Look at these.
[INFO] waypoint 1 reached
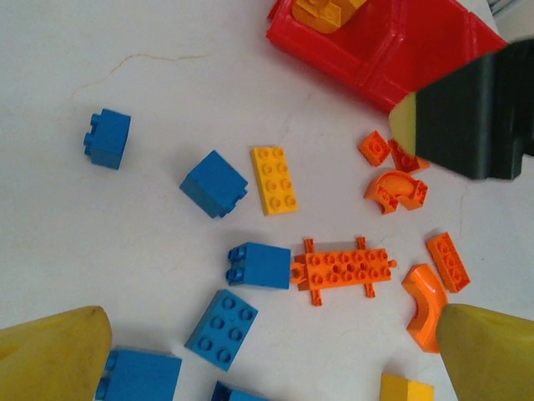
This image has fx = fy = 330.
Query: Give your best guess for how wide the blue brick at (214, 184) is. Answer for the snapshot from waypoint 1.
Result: 1.6 inches
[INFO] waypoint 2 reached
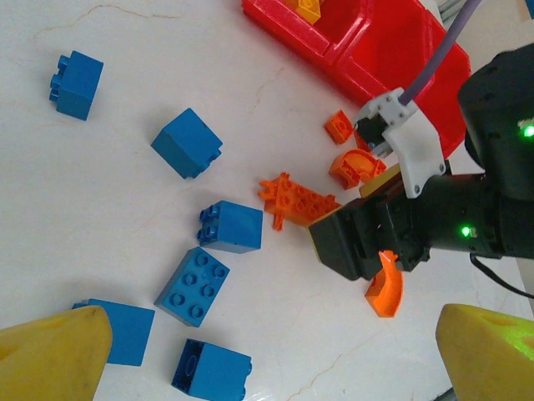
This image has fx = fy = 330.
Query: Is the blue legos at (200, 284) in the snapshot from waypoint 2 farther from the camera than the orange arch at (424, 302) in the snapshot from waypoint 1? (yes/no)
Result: no
